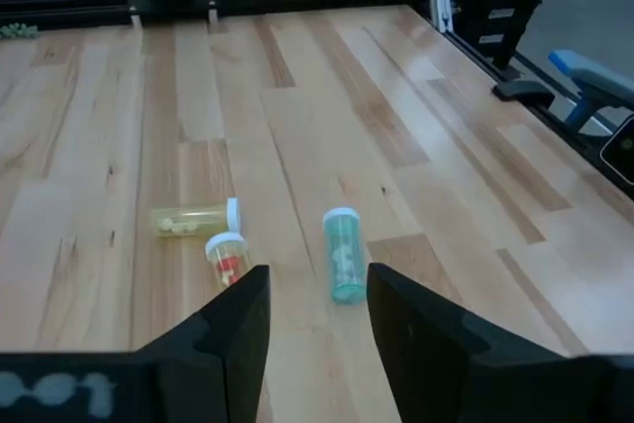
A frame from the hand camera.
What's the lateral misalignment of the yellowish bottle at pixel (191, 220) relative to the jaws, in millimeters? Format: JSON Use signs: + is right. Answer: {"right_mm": -81}
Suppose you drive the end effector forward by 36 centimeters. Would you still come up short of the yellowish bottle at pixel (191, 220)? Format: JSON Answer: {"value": false}
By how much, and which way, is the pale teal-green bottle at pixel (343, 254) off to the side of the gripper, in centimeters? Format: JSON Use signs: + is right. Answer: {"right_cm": 2.6}
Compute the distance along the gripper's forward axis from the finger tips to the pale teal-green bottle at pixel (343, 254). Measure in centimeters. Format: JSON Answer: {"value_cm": 13.3}
